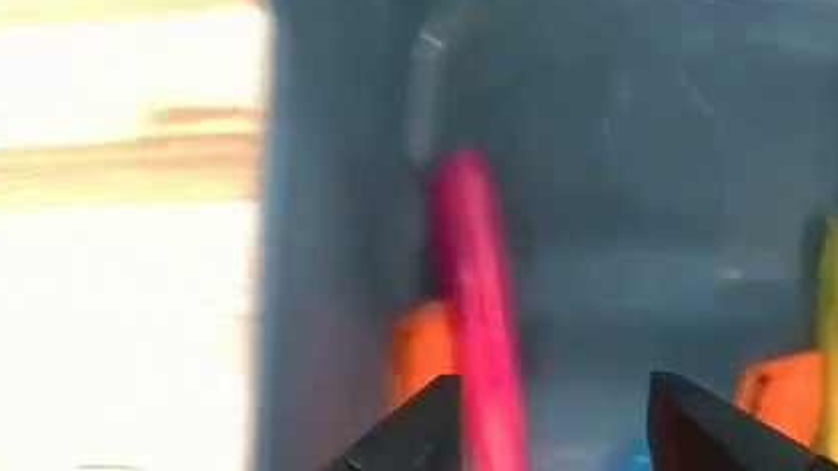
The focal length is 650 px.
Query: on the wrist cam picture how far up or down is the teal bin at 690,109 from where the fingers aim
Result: 1.7 inches up
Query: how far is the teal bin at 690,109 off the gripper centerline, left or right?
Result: 1.2 inches to the right
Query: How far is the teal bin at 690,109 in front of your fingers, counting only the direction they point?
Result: about 1.9 inches
